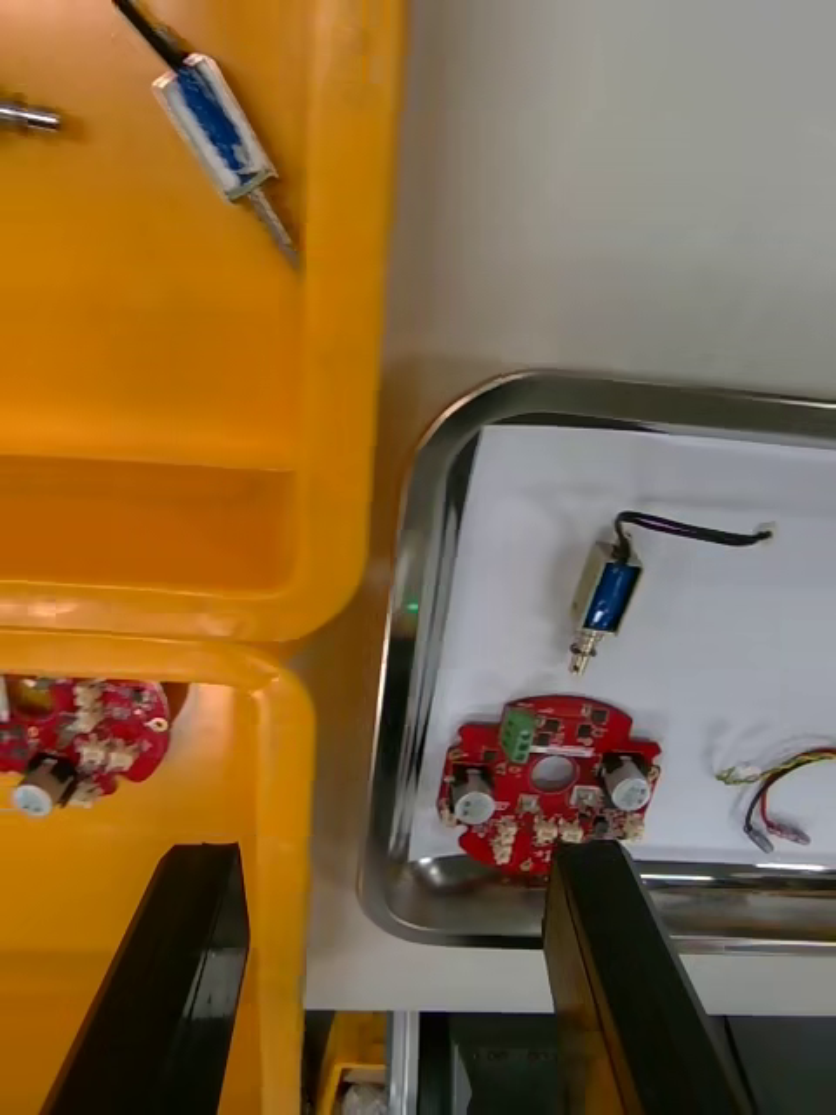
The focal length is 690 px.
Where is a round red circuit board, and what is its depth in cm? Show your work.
Pixel: (523, 826)
Opposite edges: (444, 822), (649, 741)
Apparent size = √((649 − 444)² + (822 − 741)²) = 220 px
Real size ≈ 9.2 cm
Distance from the camera = focal length × real size / apparent size = 690 × 9.2 / 220 = 28.9 cm
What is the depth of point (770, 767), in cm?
29.6
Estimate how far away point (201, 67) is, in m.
0.159
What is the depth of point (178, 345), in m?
0.204
